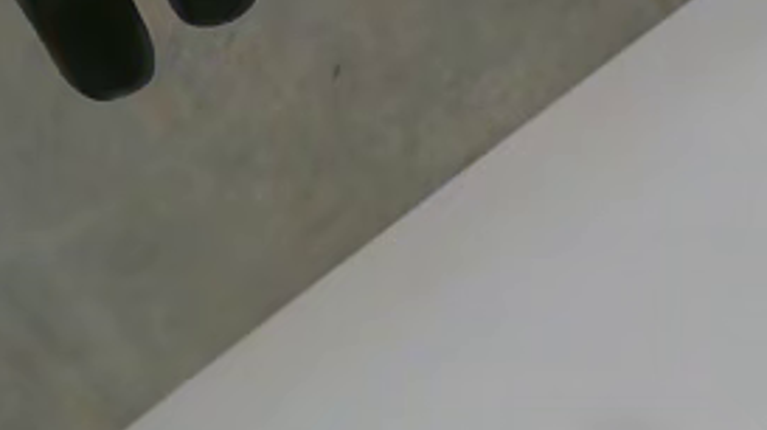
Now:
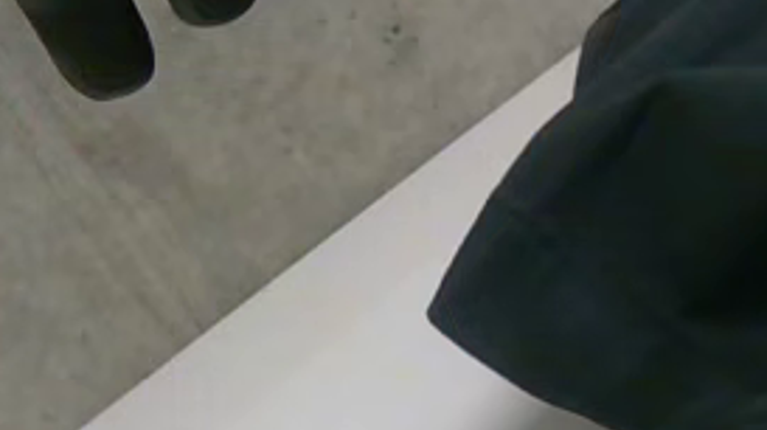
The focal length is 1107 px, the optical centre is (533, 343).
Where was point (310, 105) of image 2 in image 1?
out of view
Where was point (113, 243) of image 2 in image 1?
out of view
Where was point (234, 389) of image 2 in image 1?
[732, 44]
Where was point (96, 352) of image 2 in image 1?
[603, 14]
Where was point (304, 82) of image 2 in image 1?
out of view
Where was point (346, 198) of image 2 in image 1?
out of view
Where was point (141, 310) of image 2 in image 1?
out of view
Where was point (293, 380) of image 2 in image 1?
out of view
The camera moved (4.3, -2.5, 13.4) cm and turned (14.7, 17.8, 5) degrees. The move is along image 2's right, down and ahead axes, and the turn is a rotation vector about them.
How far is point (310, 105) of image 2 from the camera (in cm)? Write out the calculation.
Match in image 1: out of view, so can't triangulate
Depth ≈ 65.6 cm
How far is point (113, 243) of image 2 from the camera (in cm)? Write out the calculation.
Match in image 1: out of view, so can't triangulate
Depth ≈ 59.8 cm
